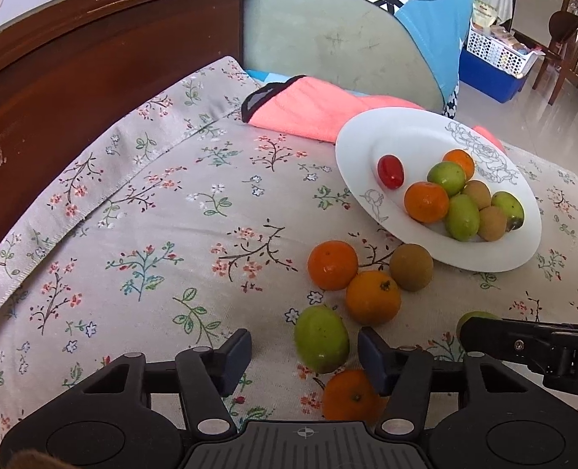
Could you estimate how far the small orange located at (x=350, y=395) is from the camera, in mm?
123 mm
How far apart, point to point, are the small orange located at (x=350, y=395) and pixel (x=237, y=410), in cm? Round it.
6 cm
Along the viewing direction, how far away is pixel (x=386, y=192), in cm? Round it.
23 cm
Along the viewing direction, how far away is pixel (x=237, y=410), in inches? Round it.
5 in
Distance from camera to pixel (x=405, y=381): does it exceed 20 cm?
no
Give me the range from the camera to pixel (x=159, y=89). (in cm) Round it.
30 cm
